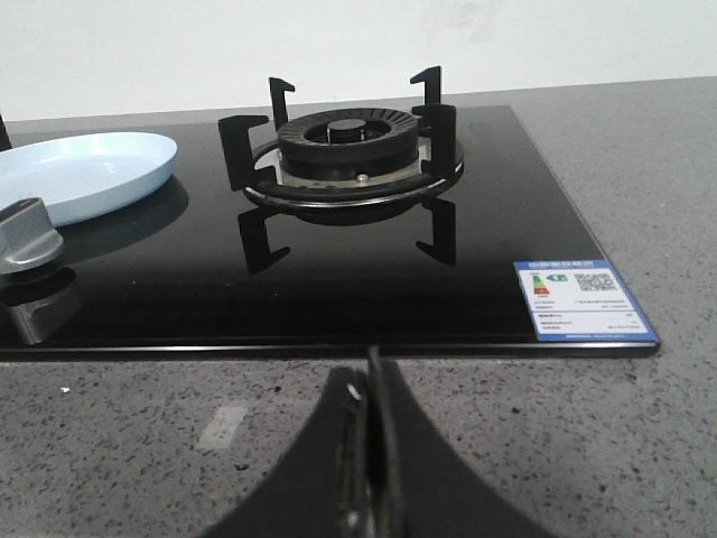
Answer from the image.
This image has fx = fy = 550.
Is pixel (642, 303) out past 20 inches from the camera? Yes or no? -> No.
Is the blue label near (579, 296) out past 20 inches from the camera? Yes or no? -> No.
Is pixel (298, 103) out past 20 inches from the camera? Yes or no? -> Yes.
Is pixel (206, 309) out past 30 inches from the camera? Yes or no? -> No.
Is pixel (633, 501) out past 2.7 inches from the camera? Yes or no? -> Yes.
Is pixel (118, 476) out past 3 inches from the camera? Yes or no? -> Yes.
